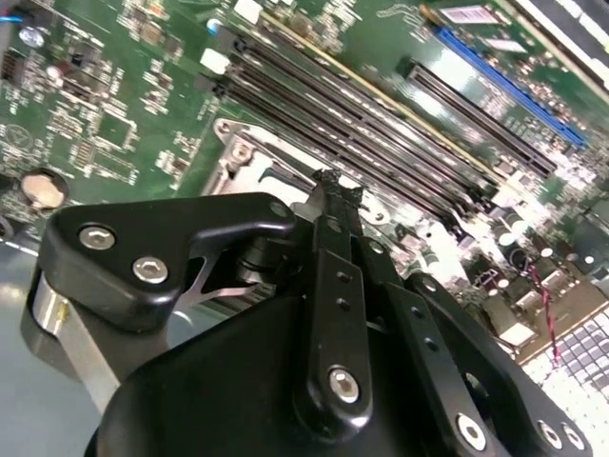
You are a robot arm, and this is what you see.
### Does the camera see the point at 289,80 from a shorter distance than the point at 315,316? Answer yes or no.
no

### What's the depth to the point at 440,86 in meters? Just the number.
0.161

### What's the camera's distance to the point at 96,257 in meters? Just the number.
0.068

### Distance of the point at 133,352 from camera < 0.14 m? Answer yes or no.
yes

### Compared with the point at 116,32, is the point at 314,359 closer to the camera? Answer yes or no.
yes

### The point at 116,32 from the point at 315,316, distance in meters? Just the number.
0.155

